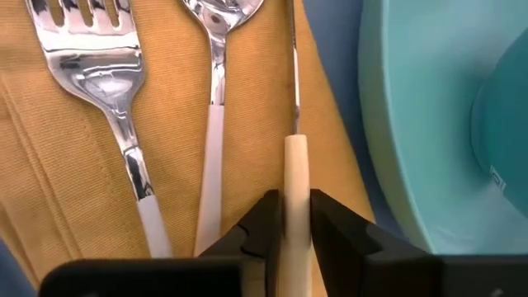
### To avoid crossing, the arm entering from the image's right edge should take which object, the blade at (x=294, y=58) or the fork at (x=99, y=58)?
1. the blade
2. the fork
1. the blade

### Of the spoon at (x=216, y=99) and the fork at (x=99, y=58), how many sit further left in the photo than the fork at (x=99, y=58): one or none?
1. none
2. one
1. none

